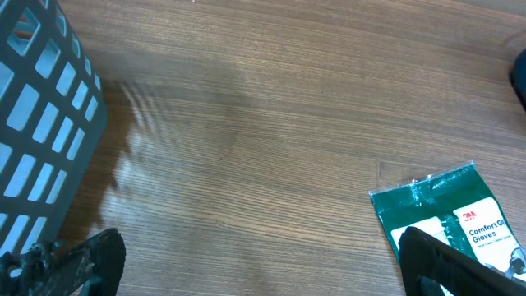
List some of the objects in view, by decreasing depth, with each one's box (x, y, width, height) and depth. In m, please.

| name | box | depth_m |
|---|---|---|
| green glove package | [369, 161, 151, 114] | 0.279 |
| gray plastic basket | [0, 0, 108, 256] | 0.180 |

